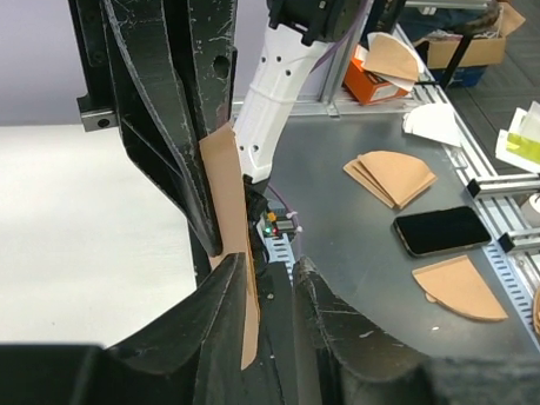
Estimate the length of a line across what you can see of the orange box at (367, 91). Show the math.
Actual size ≈ 6.4 cm
Opposite edges: (360, 103), (378, 77)
Apparent size = √((378 − 360)² + (103 − 77)²) = 32 px
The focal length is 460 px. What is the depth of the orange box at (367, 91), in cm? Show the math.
Distance = focal length × actual size / apparent size = 460 × 6.4 / 32 = 92.0 cm
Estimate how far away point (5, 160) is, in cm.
75.6
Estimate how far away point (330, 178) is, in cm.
84.0
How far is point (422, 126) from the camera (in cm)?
94.5
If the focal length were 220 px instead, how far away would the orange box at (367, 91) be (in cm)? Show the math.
Distance = focal length × actual size / apparent size = 220 × 6.4 / 32 = 44.0 cm
